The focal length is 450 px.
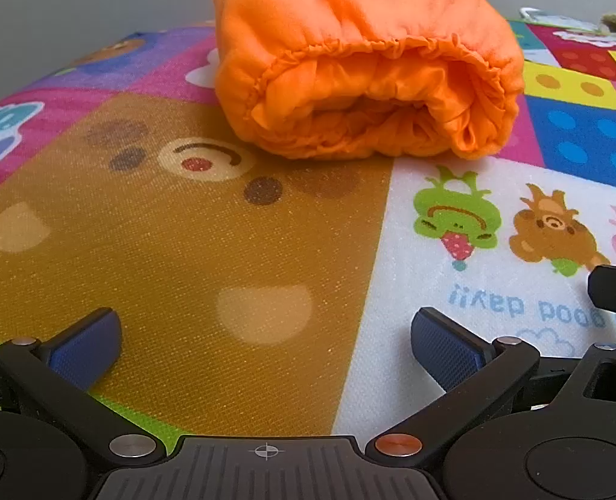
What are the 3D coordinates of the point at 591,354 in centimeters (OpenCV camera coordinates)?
(6.4, 2.5, 8.6)

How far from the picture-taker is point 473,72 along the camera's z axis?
0.187 meters

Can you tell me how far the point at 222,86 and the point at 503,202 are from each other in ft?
0.479

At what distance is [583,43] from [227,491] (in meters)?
0.680

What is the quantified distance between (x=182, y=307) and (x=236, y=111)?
90 mm

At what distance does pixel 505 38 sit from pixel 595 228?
106mm

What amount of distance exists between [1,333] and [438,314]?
147 mm

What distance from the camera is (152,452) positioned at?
6.2 cm

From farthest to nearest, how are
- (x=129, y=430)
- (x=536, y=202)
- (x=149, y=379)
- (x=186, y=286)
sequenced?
(x=536, y=202) > (x=186, y=286) > (x=149, y=379) > (x=129, y=430)

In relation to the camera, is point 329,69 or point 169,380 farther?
point 329,69

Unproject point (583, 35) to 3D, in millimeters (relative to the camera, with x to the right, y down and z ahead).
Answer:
(432, -307, 542)

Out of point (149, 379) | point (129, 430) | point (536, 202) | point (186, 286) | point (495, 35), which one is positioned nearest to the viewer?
point (129, 430)

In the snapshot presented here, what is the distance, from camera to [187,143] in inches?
9.00

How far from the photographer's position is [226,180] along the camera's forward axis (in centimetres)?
20.6

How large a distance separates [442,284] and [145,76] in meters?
0.255

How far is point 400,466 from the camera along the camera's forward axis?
6.2 cm

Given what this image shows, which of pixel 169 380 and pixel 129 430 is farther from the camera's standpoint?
pixel 169 380

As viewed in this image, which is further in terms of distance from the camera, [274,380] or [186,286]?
[186,286]

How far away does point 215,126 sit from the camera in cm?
24.4

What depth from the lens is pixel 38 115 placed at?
251mm

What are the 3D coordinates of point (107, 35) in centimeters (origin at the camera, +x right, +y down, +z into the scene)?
(-46.2, -49.4, 89.7)

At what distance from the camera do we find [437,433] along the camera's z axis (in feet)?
0.225

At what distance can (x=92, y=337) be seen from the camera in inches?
4.36
